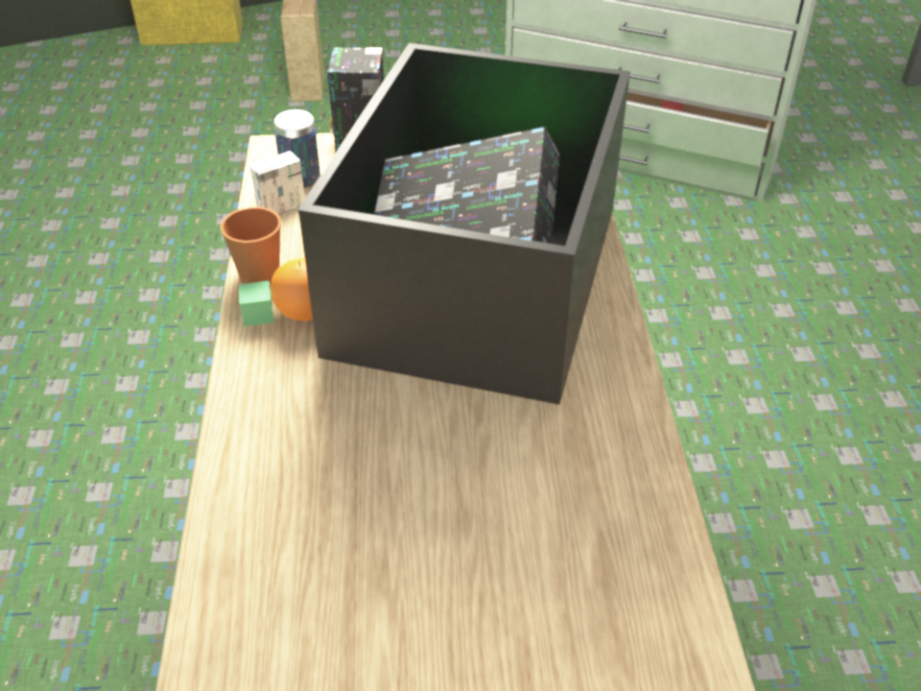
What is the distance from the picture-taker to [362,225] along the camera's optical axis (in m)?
1.062

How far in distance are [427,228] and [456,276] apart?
6.4 centimetres

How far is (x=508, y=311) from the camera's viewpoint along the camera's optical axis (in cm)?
108.8

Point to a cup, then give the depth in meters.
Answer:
[254,253], 1.272 meters

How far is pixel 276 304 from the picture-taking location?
1243 millimetres

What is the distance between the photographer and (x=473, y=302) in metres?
1.093

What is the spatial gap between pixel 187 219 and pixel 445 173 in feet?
5.498

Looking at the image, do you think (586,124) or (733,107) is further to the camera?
(733,107)

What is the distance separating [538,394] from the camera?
116.2cm

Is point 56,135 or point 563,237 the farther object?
point 56,135

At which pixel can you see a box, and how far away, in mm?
(278, 182), 1408 mm

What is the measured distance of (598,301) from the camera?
51.20 inches

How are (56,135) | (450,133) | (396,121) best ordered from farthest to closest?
(56,135) > (450,133) > (396,121)

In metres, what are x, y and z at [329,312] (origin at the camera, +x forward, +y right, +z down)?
(1.163, -0.152, -0.038)

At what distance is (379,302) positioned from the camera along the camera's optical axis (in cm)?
113.1

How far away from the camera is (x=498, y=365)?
3.763 ft

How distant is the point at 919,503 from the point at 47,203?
230.6cm

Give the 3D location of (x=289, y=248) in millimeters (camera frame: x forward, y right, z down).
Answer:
(1384, -237, -135)

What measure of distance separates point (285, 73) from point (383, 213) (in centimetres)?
227.4
